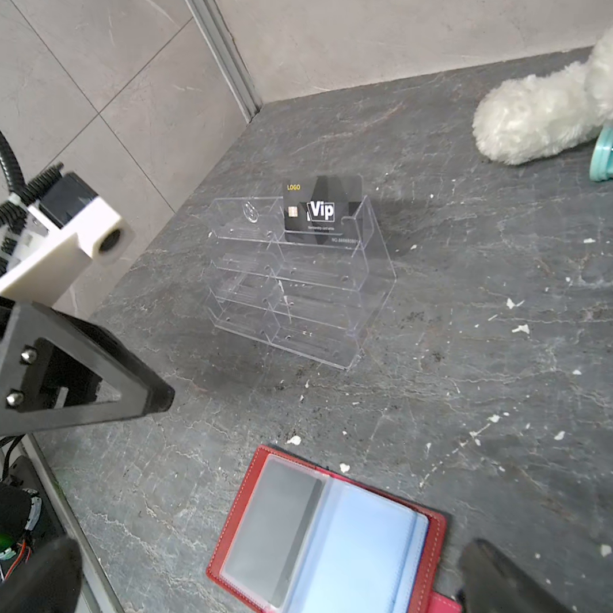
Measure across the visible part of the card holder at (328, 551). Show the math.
Physical span ≈ 15.7 cm
Edges: (223, 528), (426, 608)
Span in pixels = √((426 - 223)² + (608 - 528)²) = 218 px
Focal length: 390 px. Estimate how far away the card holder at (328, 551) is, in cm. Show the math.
Distance = focal length · physical span / span in pixels = 390 · 15.7 / 218 = 28.1 cm
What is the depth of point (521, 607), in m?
0.072
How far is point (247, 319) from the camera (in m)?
0.456
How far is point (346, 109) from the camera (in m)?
0.617
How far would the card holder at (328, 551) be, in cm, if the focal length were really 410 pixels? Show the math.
Distance = focal length · physical span / span in pixels = 410 · 15.7 / 218 = 29.5 cm
